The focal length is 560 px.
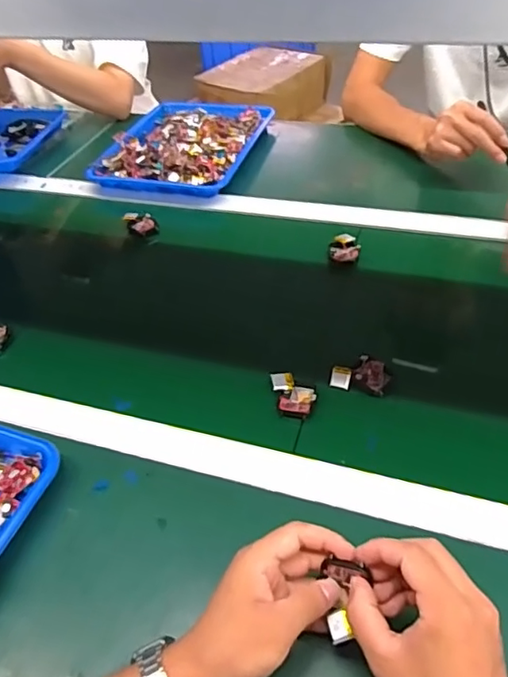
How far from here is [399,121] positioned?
92.4cm

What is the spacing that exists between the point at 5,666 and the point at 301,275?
1.03 m

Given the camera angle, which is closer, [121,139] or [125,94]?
[121,139]

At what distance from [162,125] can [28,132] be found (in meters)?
0.24

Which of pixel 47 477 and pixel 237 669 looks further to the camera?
pixel 47 477

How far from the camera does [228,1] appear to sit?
0.892 feet

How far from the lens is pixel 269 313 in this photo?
1333mm

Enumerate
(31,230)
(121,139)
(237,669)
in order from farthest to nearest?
(31,230) → (121,139) → (237,669)

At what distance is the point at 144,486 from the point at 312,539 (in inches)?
7.16

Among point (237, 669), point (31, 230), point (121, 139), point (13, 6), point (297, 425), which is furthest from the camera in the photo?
point (31, 230)

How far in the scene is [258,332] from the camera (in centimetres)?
134.1

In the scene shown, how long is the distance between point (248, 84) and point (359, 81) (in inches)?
58.95

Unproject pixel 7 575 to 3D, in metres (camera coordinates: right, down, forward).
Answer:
(-0.204, 0.196, 0.452)

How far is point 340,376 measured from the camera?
1.913ft

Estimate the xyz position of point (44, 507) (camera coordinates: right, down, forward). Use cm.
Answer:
(-18.8, 15.1, 49.2)

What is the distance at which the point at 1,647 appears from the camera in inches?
16.55

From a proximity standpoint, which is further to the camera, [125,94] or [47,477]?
[125,94]

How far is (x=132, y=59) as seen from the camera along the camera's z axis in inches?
42.31

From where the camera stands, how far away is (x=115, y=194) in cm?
88.0

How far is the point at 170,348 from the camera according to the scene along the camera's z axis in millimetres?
1311

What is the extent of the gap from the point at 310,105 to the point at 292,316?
1.42 meters

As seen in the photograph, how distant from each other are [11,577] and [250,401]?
0.27 meters

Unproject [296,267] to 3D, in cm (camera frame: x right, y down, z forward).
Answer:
(9.7, -16.6, 130.6)
